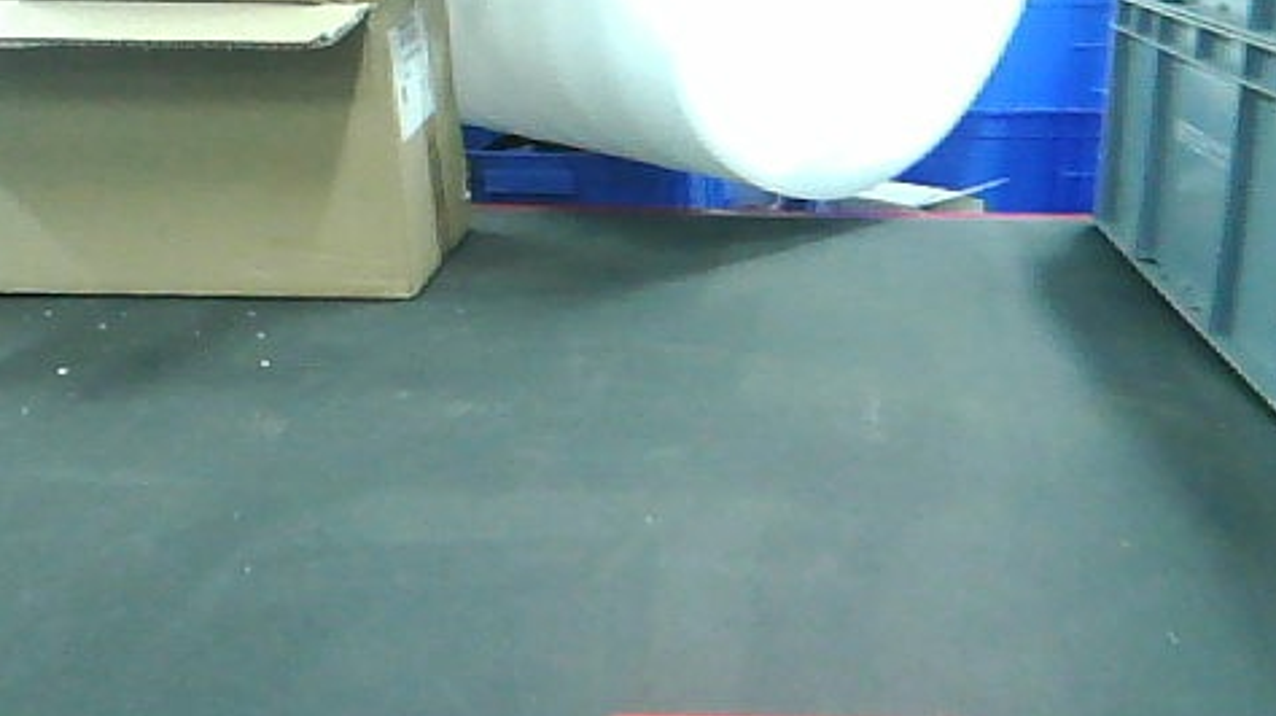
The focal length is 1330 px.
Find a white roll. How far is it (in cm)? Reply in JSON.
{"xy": [747, 36], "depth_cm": 116.2}
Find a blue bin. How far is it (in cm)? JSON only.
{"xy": [1026, 76], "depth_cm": 159.2}
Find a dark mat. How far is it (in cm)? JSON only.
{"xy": [776, 493], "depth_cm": 80.4}
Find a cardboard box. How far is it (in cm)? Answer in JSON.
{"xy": [165, 154], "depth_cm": 111.5}
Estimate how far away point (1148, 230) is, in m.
1.164
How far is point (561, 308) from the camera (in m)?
1.138
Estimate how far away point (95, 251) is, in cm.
115.2
